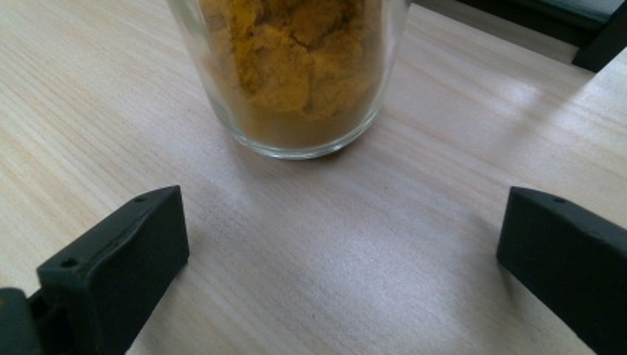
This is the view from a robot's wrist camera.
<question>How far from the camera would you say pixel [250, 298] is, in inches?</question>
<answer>5.1 inches</answer>
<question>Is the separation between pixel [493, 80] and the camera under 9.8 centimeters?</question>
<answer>Nope</answer>
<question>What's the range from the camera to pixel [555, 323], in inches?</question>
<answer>4.7 inches</answer>
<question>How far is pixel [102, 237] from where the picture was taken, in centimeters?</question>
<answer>7.1 centimeters</answer>
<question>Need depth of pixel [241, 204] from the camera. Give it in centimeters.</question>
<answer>14.9 centimeters</answer>
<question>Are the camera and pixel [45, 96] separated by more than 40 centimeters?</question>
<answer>Nope</answer>
